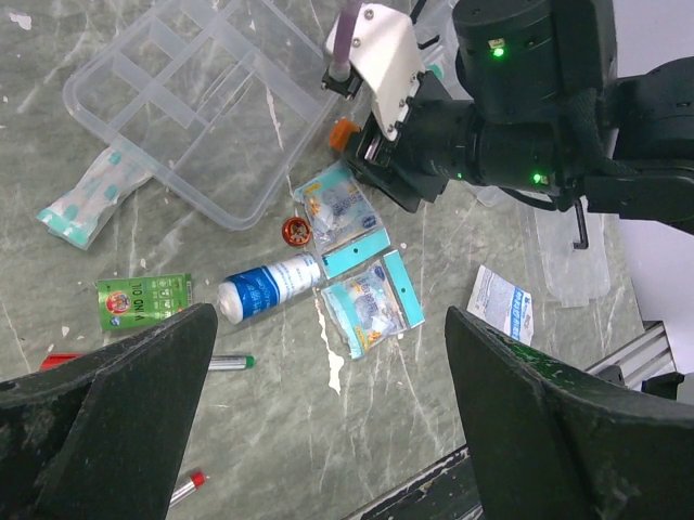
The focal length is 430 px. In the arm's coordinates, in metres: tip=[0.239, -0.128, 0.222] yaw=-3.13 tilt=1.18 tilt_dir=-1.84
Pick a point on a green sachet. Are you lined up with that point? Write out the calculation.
Green sachet: pixel (144, 300)
Where the gripper would land if lowered vertically: (199, 339)
Offset right in the image ≈ -0.044 m
Offset up in the image ≈ 0.024 m
Image right, in the arm's axes = (cos(yaw), sin(yaw)) = (cos(-3.13), sin(-3.13)) = (-1.000, -0.012)
Image up, in the arm's axes = (-sin(yaw), cos(yaw)) = (0.012, -1.000)
Move = offset right · image right + offset up · image up = -0.044 · (-1.000, -0.012) + 0.024 · (0.012, -1.000) = (0.044, -0.023) m
Goal = tip + move = (0.239, -0.128) + (0.044, -0.023) = (0.283, -0.151) m
Distance to move = √(0.044² + (-0.023)²) = 0.050 m
Lined up (within 0.02 m)? 0.050 ≥ 0.02, so no
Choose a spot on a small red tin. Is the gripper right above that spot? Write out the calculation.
Small red tin: pixel (295, 230)
Where the gripper would land if lowered vertically: (199, 339)
Offset right in the image ≈ 0.075 m
Offset up in the image ≈ 0.098 m
Image right, in the arm's axes = (cos(yaw), sin(yaw)) = (cos(-3.13), sin(-3.13)) = (-1.000, -0.012)
Image up, in the arm's axes = (-sin(yaw), cos(yaw)) = (0.012, -1.000)
Move = offset right · image right + offset up · image up = 0.075 · (-1.000, -0.012) + 0.098 · (0.012, -1.000) = (-0.074, -0.099) m
Goal = tip + move = (0.239, -0.128) + (-0.074, -0.099) = (0.165, -0.227) m
Distance to move = √((-0.074)² + (-0.099)²) = 0.124 m
Lined up (within 0.02 m)? 0.124 ≥ 0.02, so no
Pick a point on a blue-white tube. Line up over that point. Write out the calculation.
Blue-white tube: pixel (269, 288)
Where the gripper would land if lowered vertically: (199, 339)
Offset right in the image ≈ 0.042 m
Offset up in the image ≈ 0.039 m
Image right, in the arm's axes = (cos(yaw), sin(yaw)) = (cos(-3.13), sin(-3.13)) = (-1.000, -0.012)
Image up, in the arm's axes = (-sin(yaw), cos(yaw)) = (0.012, -1.000)
Move = offset right · image right + offset up · image up = 0.042 · (-1.000, -0.012) + 0.039 · (0.012, -1.000) = (-0.042, -0.040) m
Goal = tip + move = (0.239, -0.128) + (-0.042, -0.040) = (0.197, -0.168) m
Distance to move = √((-0.042)² + (-0.040)²) = 0.058 m
Lined up already (within 0.02 m)? 0.058 ≥ 0.02, so no
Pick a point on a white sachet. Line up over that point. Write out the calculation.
White sachet: pixel (501, 304)
Where the gripper would land if lowered vertically: (199, 339)
Offset right in the image ≈ 0.338 m
Offset up in the image ≈ 0.048 m
Image right, in the arm's axes = (cos(yaw), sin(yaw)) = (cos(-3.13), sin(-3.13)) = (-1.000, -0.012)
Image up, in the arm's axes = (-sin(yaw), cos(yaw)) = (0.012, -1.000)
Move = offset right · image right + offset up · image up = 0.338 · (-1.000, -0.012) + 0.048 · (0.012, -1.000) = (-0.337, -0.052) m
Goal = tip + move = (0.239, -0.128) + (-0.337, -0.052) = (-0.098, -0.180) m
Distance to move = √((-0.337)² + (-0.052)²) = 0.341 m
Lined up already (within 0.02 m)? 0.341 ≥ 0.02, so no
